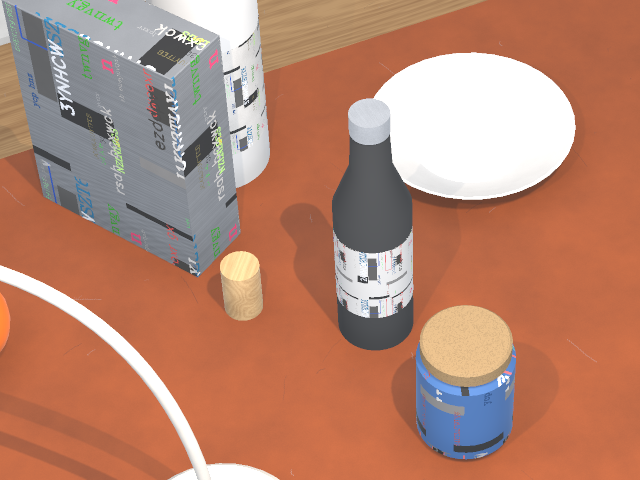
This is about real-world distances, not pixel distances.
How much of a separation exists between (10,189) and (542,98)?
465 millimetres

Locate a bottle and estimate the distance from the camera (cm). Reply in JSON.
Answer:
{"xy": [373, 236], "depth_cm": 143.9}

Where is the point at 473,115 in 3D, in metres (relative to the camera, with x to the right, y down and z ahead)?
(0.134, -0.108, 1.704)

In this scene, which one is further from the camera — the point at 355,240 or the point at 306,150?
the point at 306,150

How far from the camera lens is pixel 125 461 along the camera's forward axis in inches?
58.12

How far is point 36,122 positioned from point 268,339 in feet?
0.855

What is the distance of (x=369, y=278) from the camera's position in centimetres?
147.4

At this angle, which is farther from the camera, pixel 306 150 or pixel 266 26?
pixel 266 26

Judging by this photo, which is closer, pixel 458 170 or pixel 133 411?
pixel 133 411

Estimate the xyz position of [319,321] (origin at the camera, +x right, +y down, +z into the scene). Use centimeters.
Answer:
(0.0, 6.5, 156.0)

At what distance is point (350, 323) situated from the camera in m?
1.525

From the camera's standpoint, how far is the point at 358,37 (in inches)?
106.75

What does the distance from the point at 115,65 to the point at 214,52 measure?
7.5cm

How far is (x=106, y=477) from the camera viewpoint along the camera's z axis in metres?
1.467

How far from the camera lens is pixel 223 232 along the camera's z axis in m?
1.600

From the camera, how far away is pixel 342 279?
149.3 cm

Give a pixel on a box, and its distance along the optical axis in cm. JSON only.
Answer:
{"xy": [129, 122], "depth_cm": 150.4}

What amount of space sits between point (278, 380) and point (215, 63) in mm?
251

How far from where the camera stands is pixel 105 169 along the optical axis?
157.2 centimetres
